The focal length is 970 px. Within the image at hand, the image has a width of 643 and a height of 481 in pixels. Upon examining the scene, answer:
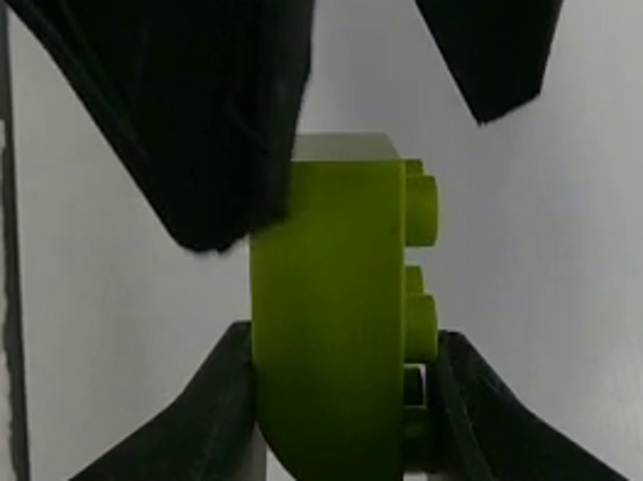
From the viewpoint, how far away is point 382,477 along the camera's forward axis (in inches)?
4.97

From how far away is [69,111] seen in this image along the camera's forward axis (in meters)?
0.425

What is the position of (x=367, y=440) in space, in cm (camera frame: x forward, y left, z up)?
(12.5, -0.6, -2.6)

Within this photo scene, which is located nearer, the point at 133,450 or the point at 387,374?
the point at 133,450

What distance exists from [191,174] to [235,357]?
0.034 m

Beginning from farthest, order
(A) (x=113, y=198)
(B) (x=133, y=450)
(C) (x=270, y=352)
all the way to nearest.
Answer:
(A) (x=113, y=198)
(C) (x=270, y=352)
(B) (x=133, y=450)

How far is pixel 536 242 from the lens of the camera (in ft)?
1.200

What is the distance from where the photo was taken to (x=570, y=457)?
92mm

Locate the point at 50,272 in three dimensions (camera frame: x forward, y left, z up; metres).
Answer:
(0.418, 0.116, -0.013)

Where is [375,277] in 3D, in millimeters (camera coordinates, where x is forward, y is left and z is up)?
(120, -7, -4)

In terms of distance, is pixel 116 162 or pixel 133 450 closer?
pixel 133 450

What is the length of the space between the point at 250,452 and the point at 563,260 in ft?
0.914

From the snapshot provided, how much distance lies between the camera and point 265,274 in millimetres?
120

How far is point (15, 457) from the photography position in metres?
0.409

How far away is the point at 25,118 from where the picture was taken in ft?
1.413

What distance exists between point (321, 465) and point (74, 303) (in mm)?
305

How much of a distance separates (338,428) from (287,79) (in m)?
0.048

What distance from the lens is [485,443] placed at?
3.83 inches

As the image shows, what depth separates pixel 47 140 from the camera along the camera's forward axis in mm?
426

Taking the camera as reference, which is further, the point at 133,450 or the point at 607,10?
the point at 607,10

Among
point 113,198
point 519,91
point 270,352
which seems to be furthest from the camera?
point 113,198

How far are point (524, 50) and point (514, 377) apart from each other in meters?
0.208

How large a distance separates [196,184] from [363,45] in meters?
0.301
